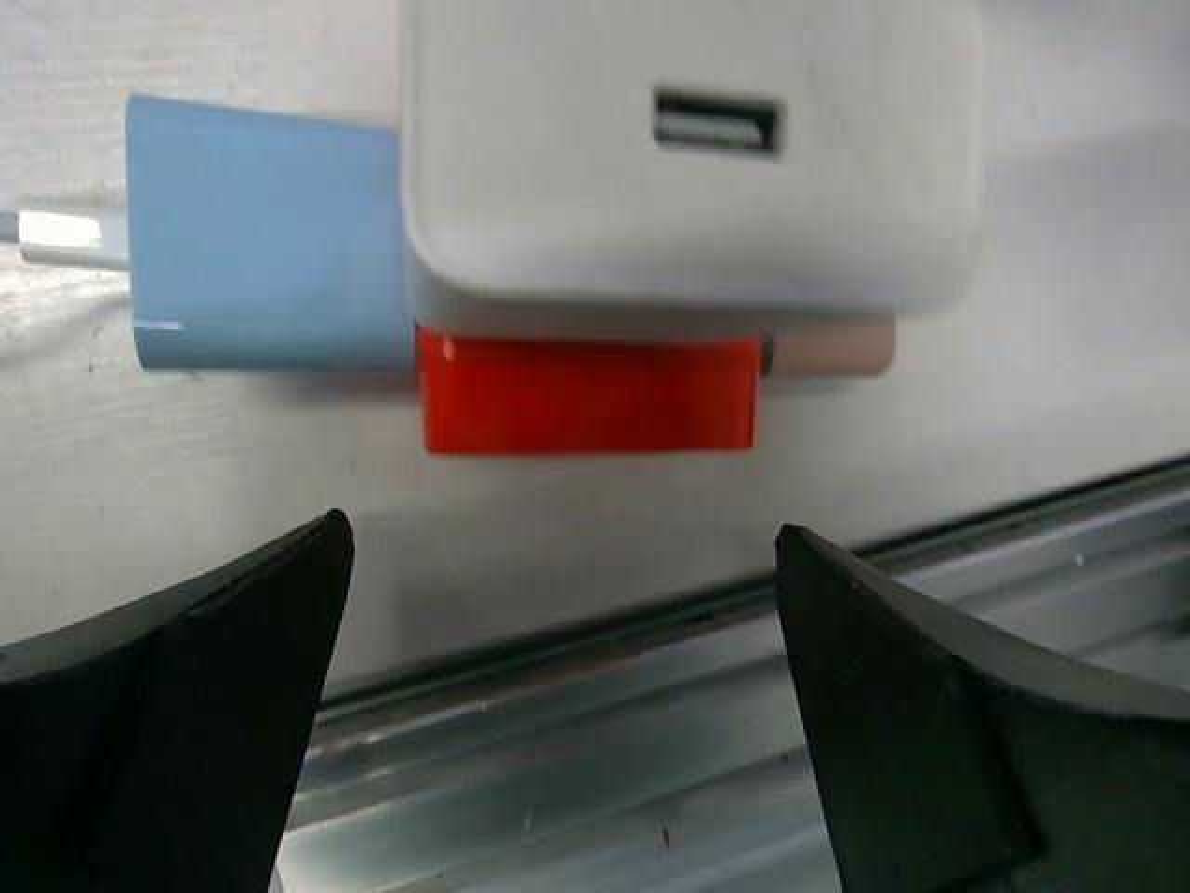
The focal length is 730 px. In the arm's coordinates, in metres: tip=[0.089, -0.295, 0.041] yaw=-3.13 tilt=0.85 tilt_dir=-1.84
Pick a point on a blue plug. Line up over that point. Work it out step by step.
Blue plug: pixel (263, 231)
Spot straight below the gripper: (529, 512)
Gap right in the picture ≈ -0.053 m
Gap up in the picture ≈ 0.054 m
Picture right, in the arm's axes = (cos(yaw), sin(yaw)) = (cos(-3.13), sin(-3.13)) = (-1.000, -0.012)
Picture up, in the arm's axes = (-sin(yaw), cos(yaw)) = (0.012, -1.000)
Move = gap right * picture right + gap up * picture up = -0.053 * (-1.000, -0.012) + 0.054 * (0.012, -1.000) = (0.054, -0.053) m
Goal = tip + move = (0.089, -0.295) + (0.054, -0.053) = (0.143, -0.348) m
Distance to move = sqrt(0.054^2 + (-0.053)^2) = 0.076 m
Lined up before the move (within 0.02 m)? 0.076 >= 0.02, so no
